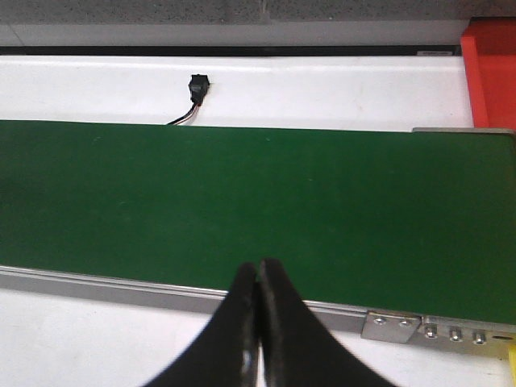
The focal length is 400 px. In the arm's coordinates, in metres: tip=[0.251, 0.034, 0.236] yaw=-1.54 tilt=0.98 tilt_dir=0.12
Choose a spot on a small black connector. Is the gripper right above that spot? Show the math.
Small black connector: pixel (199, 84)
Where the gripper would land: (301, 383)
Gap right in the image: about -0.099 m
Gap up in the image: about 0.333 m
Image right, in the arm's axes = (cos(yaw), sin(yaw)) = (cos(-1.54), sin(-1.54)) = (0.031, -1.000)
Image up, in the arm's axes = (-sin(yaw), cos(yaw)) = (1.000, 0.031)
Move = gap right * image right + gap up * image up = -0.099 * (0.031, -1.000) + 0.333 * (1.000, 0.031) = (0.330, 0.109) m
Target = tip + move = (0.251, 0.034) + (0.330, 0.109) = (0.581, 0.143) m
Length of the move = sqrt(0.330^2 + 0.109^2) = 0.348 m
Lined up (within 0.02 m)? 0.348 >= 0.02, so no
